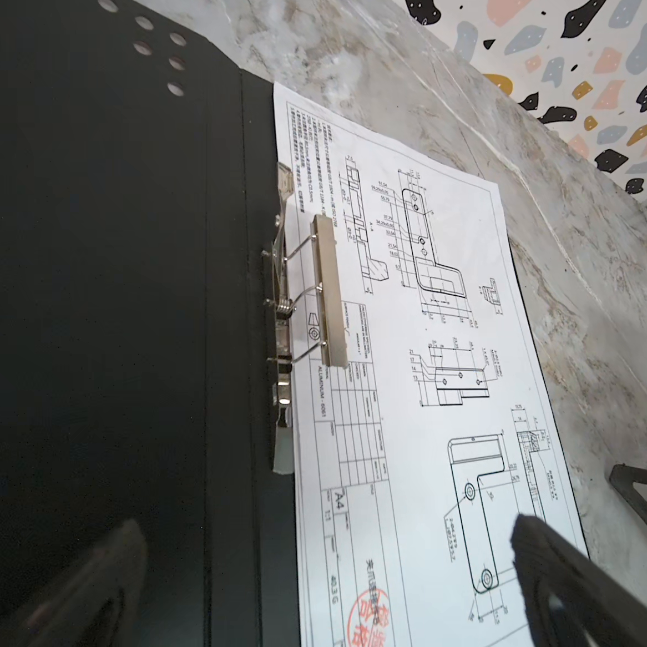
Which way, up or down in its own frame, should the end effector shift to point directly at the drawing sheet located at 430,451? down
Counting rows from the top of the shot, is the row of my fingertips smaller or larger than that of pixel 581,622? smaller
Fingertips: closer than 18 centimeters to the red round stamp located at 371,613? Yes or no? yes
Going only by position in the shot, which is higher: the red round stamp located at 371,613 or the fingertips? the fingertips
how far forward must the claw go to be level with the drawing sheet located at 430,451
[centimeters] 9
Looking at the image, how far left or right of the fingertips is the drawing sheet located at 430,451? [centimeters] right by 6
